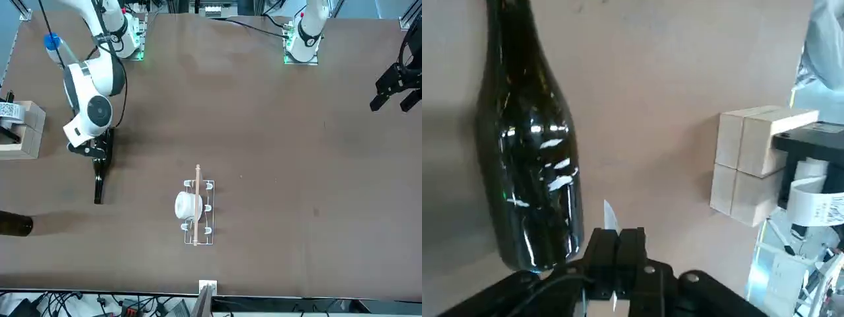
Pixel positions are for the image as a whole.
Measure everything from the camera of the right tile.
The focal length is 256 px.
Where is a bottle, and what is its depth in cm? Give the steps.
Location: (530, 158)
Opposite edges: (475, 141), (573, 128)
Size in pixels = √((573 - 475)² + (141 - 128)²) = 99 px
True size ≈ 7.9 cm
Depth = focal length · true size / size in pixels = 256 · 7.9 / 99 = 20.4 cm
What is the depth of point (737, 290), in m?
0.785
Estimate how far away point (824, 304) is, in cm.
202.1
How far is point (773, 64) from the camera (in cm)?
54.2
